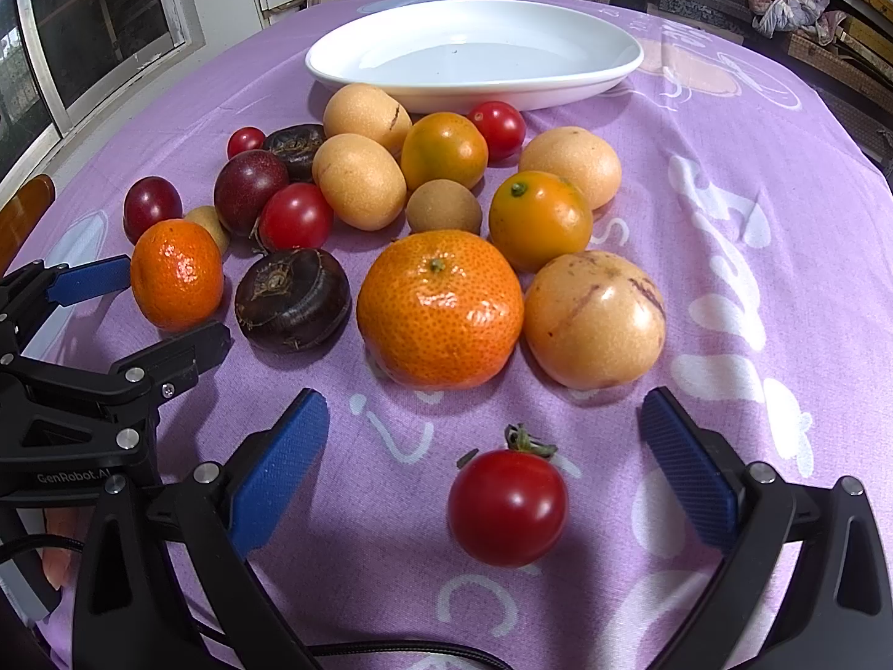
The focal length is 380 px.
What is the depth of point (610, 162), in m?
0.151
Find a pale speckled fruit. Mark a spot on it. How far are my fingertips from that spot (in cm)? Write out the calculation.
Where the fingertips would meet: pixel (486, 392), depth ≈ 12.9 cm
Pale speckled fruit: pixel (593, 317), depth ≈ 9.9 cm
Forward = object depth − fingertip depth = 9.9 − 12.9 = -3.0 cm
Right of the fingertips ≈ 2.8 cm
Down from the fingertips ≈ -2.9 cm
Straight-line distance = √(forward² + right² + down²) = √((-3.0)² + 2.8² + (-2.9)²) = 5.0 cm
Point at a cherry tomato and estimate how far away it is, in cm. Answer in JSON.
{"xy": [501, 125], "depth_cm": 17.0}
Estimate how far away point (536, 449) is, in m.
0.095
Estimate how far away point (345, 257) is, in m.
0.153
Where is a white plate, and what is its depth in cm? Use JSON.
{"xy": [450, 53], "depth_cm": 27.6}
